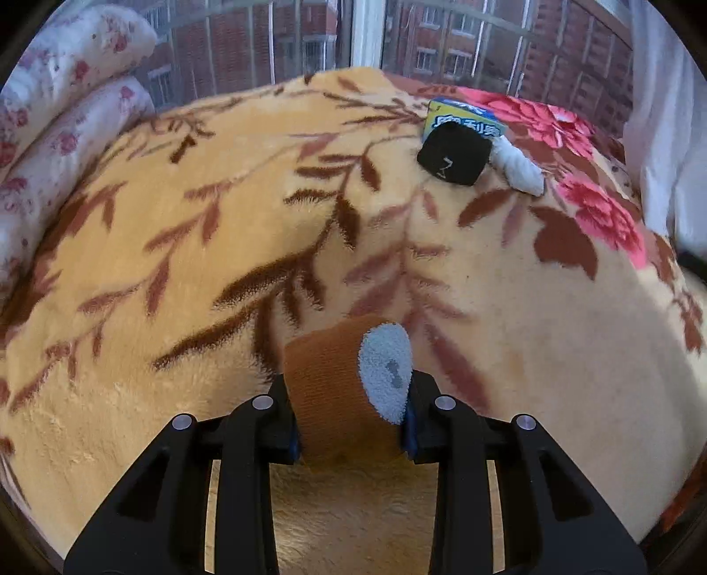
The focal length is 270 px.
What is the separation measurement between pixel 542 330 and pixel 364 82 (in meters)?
0.455

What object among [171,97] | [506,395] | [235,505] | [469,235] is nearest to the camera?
[235,505]

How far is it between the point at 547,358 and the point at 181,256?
0.784 feet

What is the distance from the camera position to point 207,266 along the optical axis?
5.99 inches

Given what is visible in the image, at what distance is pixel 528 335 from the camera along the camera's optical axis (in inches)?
5.44

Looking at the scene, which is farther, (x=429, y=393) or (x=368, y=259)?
(x=368, y=259)

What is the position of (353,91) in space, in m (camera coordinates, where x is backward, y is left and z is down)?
(-0.360, 0.004, -0.319)

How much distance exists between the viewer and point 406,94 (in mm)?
379

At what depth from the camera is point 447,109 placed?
22.8cm

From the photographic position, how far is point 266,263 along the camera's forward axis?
156mm

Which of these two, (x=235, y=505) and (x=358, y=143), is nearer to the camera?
(x=235, y=505)

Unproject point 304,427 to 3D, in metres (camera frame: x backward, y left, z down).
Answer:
(-0.071, 0.015, 0.040)

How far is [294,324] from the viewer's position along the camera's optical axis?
0.437ft

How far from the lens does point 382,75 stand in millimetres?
376

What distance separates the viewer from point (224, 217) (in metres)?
0.175

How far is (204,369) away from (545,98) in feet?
2.959

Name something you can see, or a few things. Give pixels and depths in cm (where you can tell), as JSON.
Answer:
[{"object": "folded pink-flowered quilt", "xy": [53, 115]}, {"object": "black rolled sock", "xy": [455, 152], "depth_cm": 19.8}, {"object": "white curtain", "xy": [663, 132]}, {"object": "orange floral blanket", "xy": [176, 265], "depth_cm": 15.1}, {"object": "white crumpled wad", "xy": [519, 168], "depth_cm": 22.0}]

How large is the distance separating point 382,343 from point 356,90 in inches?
17.44
